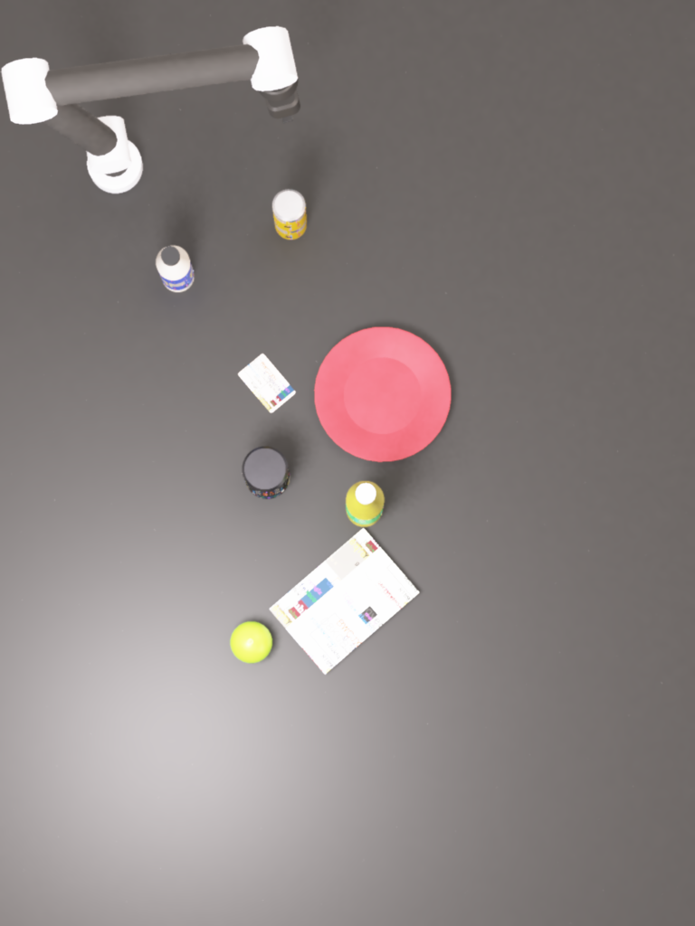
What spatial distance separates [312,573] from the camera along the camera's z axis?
10.775 feet

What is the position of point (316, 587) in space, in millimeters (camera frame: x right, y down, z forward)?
(-51, 203, 3282)

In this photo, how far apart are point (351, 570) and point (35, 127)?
91.6cm

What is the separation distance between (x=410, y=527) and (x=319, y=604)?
195 millimetres

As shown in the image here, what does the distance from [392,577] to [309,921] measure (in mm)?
566

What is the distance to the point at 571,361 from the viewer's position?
10.966 feet

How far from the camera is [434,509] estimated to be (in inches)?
130.36

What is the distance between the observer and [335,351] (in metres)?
3.324

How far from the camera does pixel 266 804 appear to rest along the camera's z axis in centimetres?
325.1

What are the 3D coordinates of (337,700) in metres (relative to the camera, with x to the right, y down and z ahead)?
(-0.017, 0.386, 3.272)

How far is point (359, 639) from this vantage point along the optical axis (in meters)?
3.271

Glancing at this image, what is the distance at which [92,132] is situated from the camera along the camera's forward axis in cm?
311.4

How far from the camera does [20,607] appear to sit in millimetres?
3290

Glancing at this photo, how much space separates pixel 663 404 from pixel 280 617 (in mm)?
724
